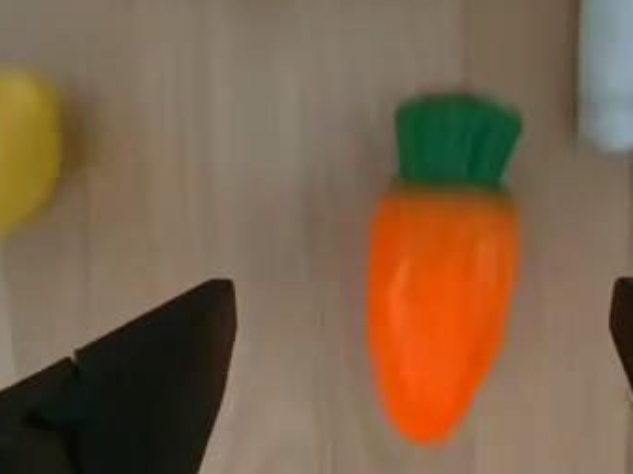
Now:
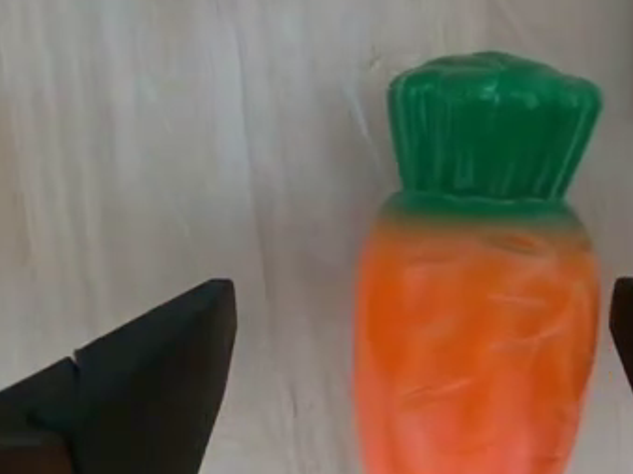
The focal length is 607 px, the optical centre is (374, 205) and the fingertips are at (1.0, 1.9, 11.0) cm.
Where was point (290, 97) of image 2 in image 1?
[331, 113]
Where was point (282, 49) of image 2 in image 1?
[328, 82]
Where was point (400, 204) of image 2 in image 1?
[400, 183]
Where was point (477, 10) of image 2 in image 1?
[456, 64]
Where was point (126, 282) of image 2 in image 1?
[213, 237]
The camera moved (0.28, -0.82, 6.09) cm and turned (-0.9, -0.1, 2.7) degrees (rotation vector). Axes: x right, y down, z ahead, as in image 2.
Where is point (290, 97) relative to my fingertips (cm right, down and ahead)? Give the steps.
In image 1: (331, 113)
Lens distortion: small
Without the rotation = (331, 113) rotated by (0.9, 0.1, -2.7) degrees = (327, 105)
Parallax in x = 327 - 290 = 37 px
Pixels from centre = 327 - 374 = -47 px
Depth = (focal length × move right - pixels from centre × move ahead) / parallax = (607 × 0.28 - (-47) × 6.09) / 37 = (169.96 - (-286.23)) / 37 = 456.19 / 37 = 12.3 cm
Right of the camera = (x - centre x) × depth / focal length = (290 - 374) × 12.3 / 607 = -1.7 cm
Down from the camera = (y - centre y) × depth / focal length = (97 - 205) × 12.3 / 607 = -2.2 cm
From the fingertips = (right, down, depth) - fingertips = (-1.7, -2.2, 12.3) - (1.0, 1.9, 11.0) = (-2.7, -4.1, 1.3) cm
Between the fingers? no
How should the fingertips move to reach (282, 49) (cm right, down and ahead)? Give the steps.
In image 1: (328, 82)
Lens distortion: small
Without the rotation = (328, 82) rotated by (0.9, 0.1, -2.7) degrees = (323, 74)
Parallax in x = 323 - 282 = 41 px
Pixels from centre = 323 - 374 = -51 px
Depth = (focal length × move right - pixels from centre × move ahead) / parallax = (607 × 0.28 - (-51) × 6.09) / 41 = (169.96 - (-310.59)) / 41 = 480.55 / 41 = 11.7 cm
Right of the camera = (x - centre x) × depth / focal length = (282 - 374) × 11.7 / 607 = -1.8 cm
Down from the camera = (y - centre y) × depth / focal length = (49 - 205) × 11.7 / 607 = -3.0 cm
From the fingertips = (right, down, depth) - fingertips = (-1.8, -3.0, 11.7) - (1.0, 1.9, 11.0) = (-2.8, -4.9, 0.7) cm
Between the fingers? no
